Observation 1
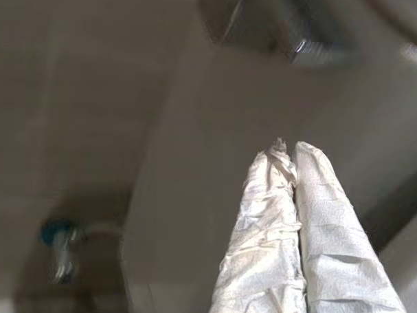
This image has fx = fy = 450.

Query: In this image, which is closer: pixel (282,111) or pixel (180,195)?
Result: Should be pixel (282,111).
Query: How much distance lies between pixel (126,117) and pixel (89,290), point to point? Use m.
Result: About 0.418 m.
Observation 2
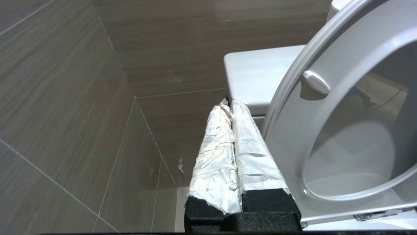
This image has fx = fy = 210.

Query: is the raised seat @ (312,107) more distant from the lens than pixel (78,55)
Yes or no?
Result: No
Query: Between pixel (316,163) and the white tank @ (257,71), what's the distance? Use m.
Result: 0.211 m or so.
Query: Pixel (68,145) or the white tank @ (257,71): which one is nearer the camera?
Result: It looks like pixel (68,145) is nearer.
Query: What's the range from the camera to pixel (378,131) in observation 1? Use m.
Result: About 0.164 m from the camera.
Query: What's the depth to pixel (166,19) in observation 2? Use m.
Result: The camera is 0.493 m from pixel (166,19) in observation 2.
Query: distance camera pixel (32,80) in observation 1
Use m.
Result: 0.437 m, roughly.
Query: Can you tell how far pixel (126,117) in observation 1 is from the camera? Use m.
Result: I'd estimate 0.498 m.
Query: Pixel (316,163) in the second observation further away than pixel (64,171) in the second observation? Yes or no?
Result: Yes
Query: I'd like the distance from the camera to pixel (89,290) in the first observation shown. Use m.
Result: Looks like 0.788 m.
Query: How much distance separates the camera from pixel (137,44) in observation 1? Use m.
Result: It's roughly 0.433 m from the lens.
